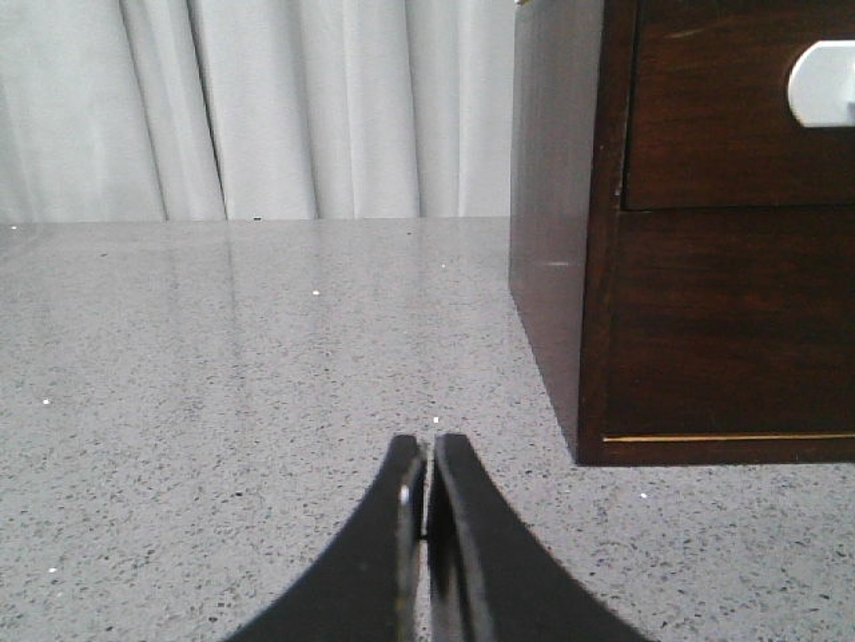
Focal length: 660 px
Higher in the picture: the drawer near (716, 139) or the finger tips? The drawer near (716, 139) is higher in the picture.
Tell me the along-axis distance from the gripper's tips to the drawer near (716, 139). 155 millimetres.
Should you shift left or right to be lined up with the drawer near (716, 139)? Confirmed: right.
